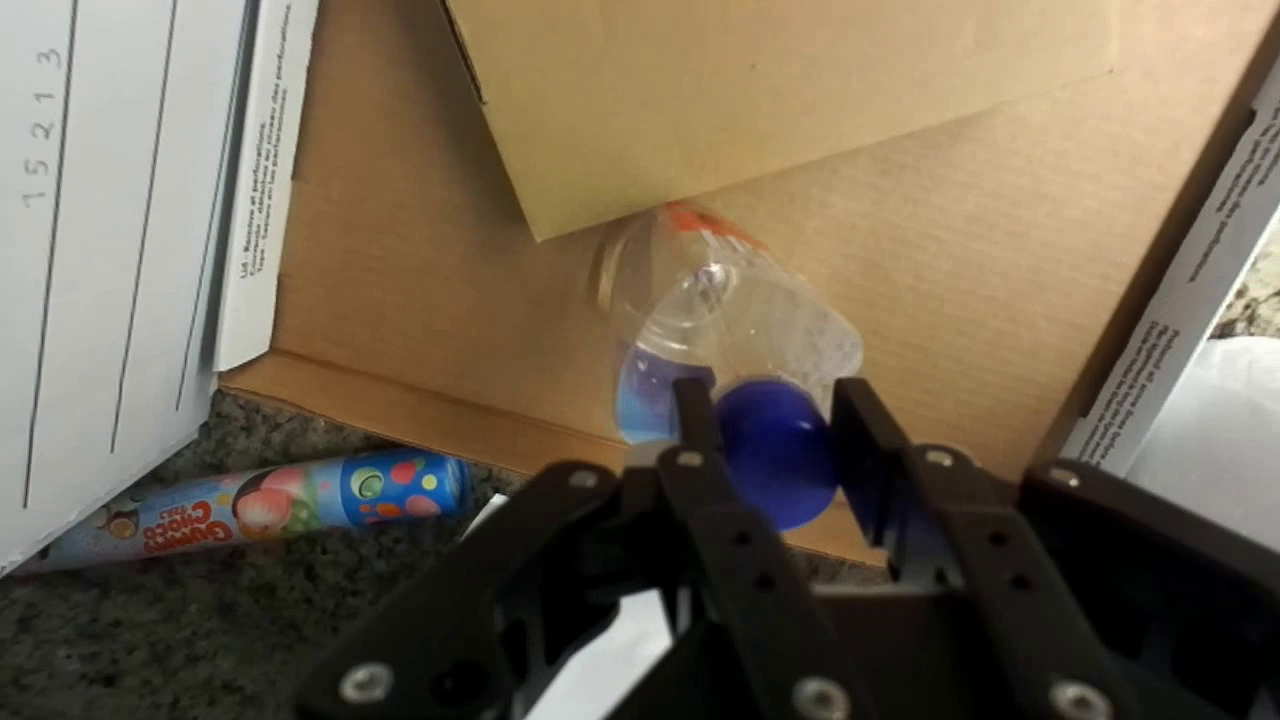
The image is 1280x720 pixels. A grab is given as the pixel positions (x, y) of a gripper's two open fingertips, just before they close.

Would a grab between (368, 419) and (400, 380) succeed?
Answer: Yes

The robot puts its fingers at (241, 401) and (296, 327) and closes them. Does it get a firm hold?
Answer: No

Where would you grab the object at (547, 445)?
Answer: [[311, 419], [312, 338]]

